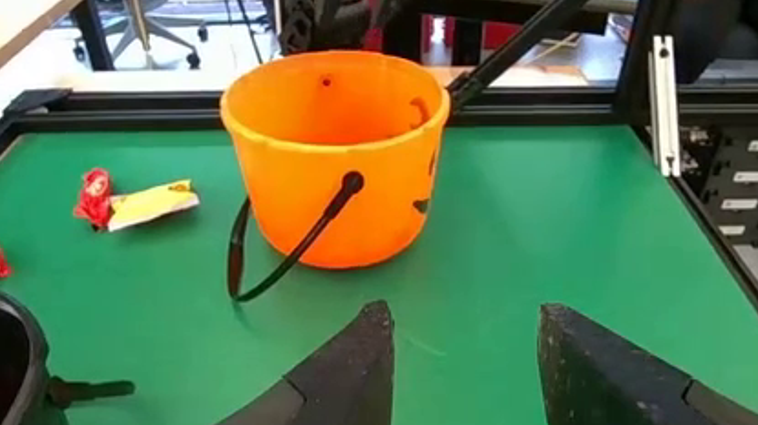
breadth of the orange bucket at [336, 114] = 6 inches
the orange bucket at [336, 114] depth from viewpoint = 22 inches
